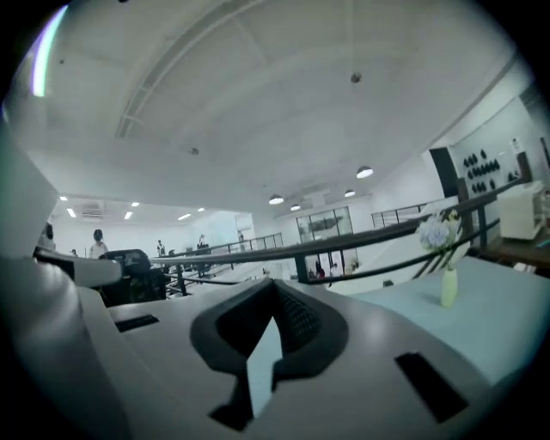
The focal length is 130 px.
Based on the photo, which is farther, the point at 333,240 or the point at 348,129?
the point at 348,129

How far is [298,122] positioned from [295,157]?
1306 millimetres

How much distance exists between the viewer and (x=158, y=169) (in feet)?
7.289

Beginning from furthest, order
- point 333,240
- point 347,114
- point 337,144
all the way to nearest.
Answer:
1. point 337,144
2. point 347,114
3. point 333,240

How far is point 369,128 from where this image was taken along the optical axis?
104.37 inches

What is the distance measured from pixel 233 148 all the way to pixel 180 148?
1325mm

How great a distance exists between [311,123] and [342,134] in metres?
1.043

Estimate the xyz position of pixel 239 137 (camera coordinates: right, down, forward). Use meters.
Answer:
(-0.872, -1.917, 2.726)

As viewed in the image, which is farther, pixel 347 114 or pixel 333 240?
pixel 347 114

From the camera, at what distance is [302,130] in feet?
9.252

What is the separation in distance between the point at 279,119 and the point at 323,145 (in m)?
1.618

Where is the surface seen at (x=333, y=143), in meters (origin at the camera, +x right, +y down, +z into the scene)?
(1.652, -2.179, 3.296)

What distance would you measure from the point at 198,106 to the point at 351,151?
4.363m

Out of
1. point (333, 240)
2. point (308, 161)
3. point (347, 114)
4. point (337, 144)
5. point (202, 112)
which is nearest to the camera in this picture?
point (333, 240)

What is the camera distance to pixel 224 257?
3.046 ft

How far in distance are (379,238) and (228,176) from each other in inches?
163.43

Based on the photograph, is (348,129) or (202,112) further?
(348,129)

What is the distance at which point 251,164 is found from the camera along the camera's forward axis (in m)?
3.812

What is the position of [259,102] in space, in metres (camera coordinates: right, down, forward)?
(-0.309, -2.197, 1.983)

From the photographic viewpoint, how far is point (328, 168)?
4.563 meters

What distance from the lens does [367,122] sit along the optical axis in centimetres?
246.8

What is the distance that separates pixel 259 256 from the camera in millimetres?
821

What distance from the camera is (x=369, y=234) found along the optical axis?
601mm
